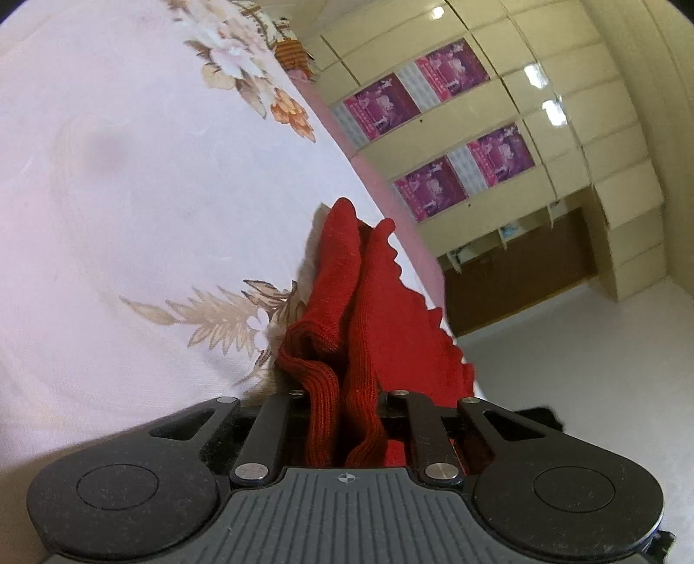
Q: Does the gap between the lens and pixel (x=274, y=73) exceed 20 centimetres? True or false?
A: true
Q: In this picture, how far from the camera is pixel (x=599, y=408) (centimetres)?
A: around 193.6 centimetres
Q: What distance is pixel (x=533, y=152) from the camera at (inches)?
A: around 79.6 inches
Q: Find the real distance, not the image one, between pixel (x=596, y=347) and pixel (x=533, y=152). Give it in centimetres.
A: around 182.2 centimetres
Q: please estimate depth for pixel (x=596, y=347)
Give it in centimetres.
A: around 236.1 centimetres
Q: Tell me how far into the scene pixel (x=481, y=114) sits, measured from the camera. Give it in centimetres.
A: around 196.4 centimetres
